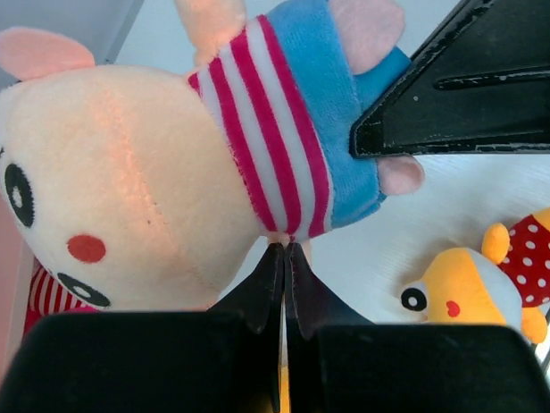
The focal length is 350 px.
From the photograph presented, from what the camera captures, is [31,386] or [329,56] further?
[329,56]

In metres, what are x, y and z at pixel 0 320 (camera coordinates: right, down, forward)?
(-0.264, 0.110, 0.337)

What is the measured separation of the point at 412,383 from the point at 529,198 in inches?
18.86

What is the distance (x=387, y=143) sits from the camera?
4.98 inches

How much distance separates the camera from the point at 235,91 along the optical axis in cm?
11.9

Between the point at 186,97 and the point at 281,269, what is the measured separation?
0.218 feet

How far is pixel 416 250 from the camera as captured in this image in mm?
433

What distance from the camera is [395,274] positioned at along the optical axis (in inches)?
17.17

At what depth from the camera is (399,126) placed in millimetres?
124

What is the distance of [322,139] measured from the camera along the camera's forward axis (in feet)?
0.409

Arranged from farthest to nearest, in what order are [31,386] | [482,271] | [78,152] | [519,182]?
[519,182]
[482,271]
[78,152]
[31,386]

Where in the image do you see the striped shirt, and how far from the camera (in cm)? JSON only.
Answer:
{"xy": [270, 145], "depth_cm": 12.3}

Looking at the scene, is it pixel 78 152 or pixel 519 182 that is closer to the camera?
pixel 78 152

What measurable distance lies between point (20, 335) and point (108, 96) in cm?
34.5

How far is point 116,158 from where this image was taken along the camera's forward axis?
0.374 ft

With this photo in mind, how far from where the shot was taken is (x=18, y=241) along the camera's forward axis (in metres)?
0.343

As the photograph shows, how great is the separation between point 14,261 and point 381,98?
37.6cm

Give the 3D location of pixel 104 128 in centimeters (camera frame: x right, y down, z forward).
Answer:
(-5.5, -2.5, 11.3)
